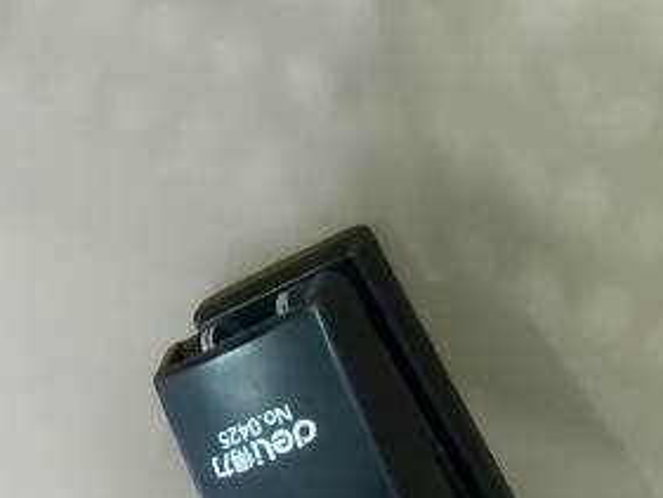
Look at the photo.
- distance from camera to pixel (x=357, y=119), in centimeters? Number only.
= 13.3
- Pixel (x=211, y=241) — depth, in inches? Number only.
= 5.7
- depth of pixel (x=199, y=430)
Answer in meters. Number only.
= 0.112
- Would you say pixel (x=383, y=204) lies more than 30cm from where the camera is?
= No.
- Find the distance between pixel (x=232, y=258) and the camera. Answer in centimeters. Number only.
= 14.4
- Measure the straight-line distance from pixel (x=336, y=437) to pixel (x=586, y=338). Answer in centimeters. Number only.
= 5.2
